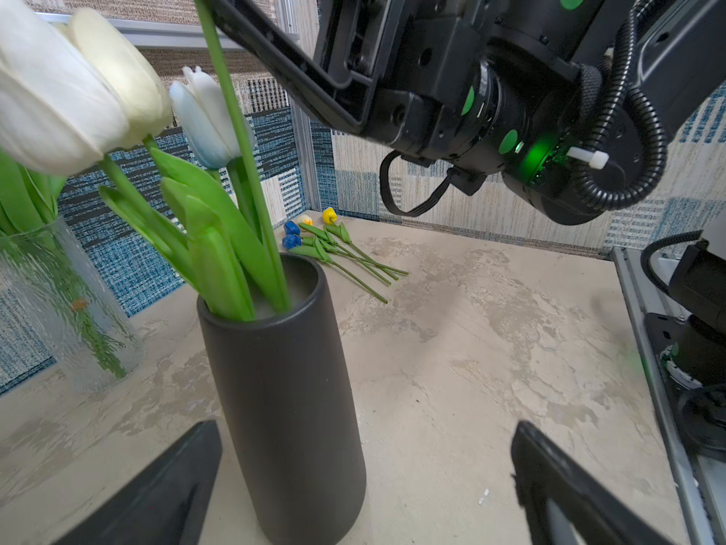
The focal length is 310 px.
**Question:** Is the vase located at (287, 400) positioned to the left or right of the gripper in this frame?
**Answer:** left

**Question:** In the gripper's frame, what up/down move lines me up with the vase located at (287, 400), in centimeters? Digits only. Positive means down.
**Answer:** 5.1

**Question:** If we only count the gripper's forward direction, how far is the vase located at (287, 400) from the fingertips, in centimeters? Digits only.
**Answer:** 5.8

